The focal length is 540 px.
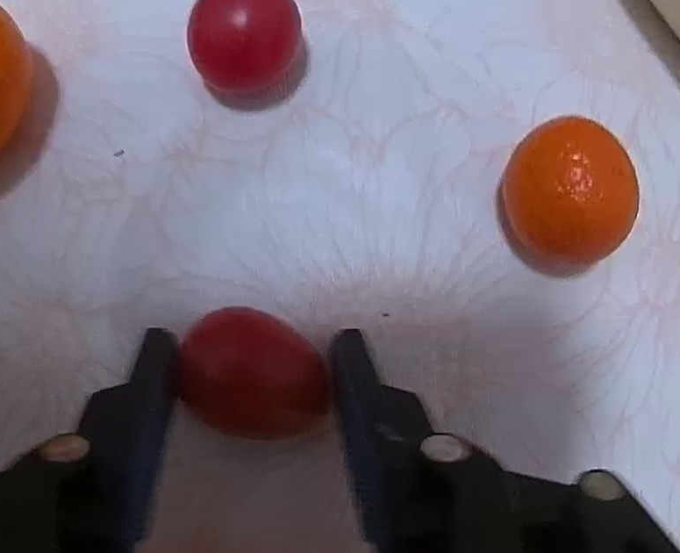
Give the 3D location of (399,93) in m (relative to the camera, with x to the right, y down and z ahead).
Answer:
(0.018, -0.052, 0.148)

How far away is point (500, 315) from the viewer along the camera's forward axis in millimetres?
139

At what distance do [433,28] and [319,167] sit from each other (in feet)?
0.198

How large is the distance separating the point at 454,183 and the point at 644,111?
80 mm

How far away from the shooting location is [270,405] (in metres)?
0.110

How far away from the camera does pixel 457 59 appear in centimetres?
15.2

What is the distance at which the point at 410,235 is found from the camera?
0.461ft

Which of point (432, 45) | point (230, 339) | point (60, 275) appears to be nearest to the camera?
point (230, 339)

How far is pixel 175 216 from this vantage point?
13.6 centimetres

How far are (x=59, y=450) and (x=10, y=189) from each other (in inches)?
3.69

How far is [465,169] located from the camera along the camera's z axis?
0.477ft

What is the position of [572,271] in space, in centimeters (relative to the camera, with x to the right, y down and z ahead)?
(6.6, 0.0, 14.3)

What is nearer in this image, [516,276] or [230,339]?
[230,339]

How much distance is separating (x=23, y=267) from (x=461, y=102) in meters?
0.133

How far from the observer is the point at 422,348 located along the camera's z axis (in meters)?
0.135

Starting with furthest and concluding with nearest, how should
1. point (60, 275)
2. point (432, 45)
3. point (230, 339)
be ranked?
point (432, 45), point (60, 275), point (230, 339)

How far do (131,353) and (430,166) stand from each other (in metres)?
0.093

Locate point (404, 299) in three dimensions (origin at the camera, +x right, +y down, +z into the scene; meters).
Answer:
(0.017, 0.006, 0.137)

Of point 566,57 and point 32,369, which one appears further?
point 566,57

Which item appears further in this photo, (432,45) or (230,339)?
(432,45)

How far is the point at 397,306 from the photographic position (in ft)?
0.449

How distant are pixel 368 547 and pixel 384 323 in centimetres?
5.8

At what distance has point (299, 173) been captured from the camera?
0.463ft
